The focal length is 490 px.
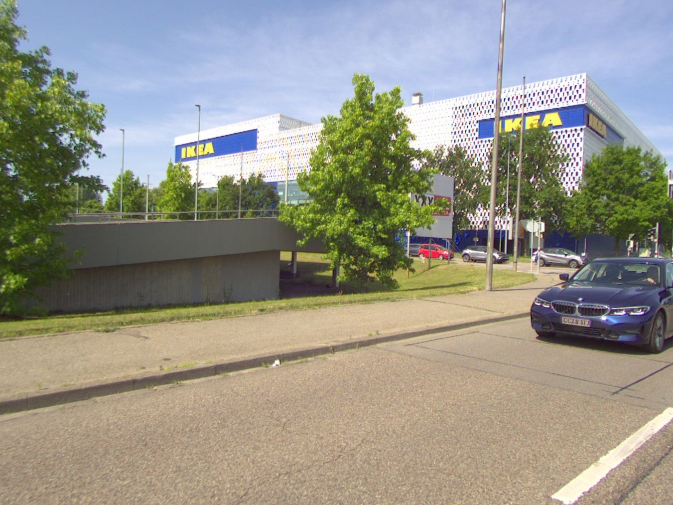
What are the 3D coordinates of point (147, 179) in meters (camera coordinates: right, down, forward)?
(-27.99, -10.35, 71.00)

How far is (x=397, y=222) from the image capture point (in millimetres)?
17798

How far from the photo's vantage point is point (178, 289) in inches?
688

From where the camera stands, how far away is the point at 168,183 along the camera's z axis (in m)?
61.2

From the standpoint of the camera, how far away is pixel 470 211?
77181 mm

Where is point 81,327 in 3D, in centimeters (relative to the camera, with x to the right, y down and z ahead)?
(-384, 109, 718)

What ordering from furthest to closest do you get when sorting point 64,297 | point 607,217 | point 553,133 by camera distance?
point 553,133, point 607,217, point 64,297

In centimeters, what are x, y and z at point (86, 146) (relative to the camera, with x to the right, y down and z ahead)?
(-585, -238, 1115)

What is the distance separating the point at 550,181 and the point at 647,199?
443 inches

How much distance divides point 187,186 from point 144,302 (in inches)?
1837

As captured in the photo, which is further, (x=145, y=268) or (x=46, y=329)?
(x=145, y=268)

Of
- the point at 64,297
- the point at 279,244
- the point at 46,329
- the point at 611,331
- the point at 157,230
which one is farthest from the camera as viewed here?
the point at 279,244

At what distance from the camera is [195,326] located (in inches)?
309

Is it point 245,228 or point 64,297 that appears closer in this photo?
point 64,297

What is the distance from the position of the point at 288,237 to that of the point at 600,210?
56.6m

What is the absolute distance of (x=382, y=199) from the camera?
58.1ft

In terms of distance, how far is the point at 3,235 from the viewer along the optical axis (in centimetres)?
954

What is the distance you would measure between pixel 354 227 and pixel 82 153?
34.2 feet

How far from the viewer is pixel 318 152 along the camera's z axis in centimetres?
2039

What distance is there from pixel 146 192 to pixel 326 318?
225ft

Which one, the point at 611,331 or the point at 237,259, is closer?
the point at 611,331

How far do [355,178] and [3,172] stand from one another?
12.0m

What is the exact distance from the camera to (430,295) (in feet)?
45.6
